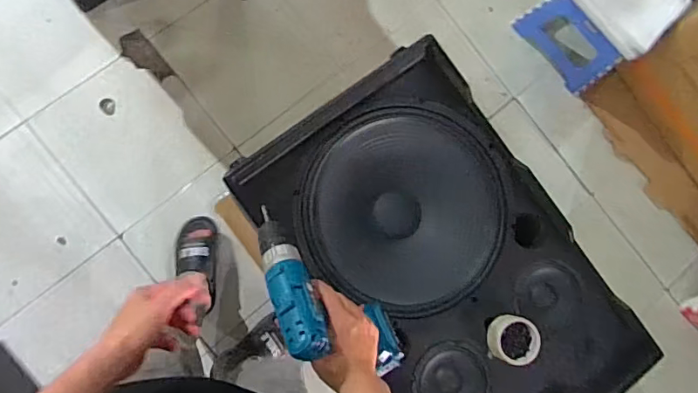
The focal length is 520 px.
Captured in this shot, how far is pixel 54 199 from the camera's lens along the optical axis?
4.617 ft

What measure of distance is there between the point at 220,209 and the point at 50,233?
1.492 feet

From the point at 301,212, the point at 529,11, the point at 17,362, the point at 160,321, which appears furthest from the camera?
the point at 529,11

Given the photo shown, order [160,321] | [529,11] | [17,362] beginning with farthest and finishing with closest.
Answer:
[529,11] → [17,362] → [160,321]

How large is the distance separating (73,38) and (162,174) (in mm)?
444

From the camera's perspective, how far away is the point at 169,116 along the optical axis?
1.45 meters

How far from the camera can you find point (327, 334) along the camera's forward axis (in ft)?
1.91

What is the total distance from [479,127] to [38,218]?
1.17 meters

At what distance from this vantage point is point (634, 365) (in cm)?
103.4

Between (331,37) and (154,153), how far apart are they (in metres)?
0.60

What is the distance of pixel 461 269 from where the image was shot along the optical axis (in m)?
1.06

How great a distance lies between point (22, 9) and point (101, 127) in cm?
38.2

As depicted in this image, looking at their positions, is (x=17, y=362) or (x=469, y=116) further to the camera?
(x=17, y=362)

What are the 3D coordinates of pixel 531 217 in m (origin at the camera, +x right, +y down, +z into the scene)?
(0.374, 0.042, 1.056)

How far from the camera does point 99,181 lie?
1427 millimetres

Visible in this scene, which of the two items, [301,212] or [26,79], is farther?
[26,79]

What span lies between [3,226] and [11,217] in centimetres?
2.9

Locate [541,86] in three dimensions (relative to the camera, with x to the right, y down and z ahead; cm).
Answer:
(62.9, -36.1, 168.8)

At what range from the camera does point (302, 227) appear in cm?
99.9

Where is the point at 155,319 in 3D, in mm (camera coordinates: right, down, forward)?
(-212, 134, 565)

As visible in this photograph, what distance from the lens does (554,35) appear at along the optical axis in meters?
1.60

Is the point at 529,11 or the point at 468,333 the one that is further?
the point at 529,11

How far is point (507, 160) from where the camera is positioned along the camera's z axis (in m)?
1.07
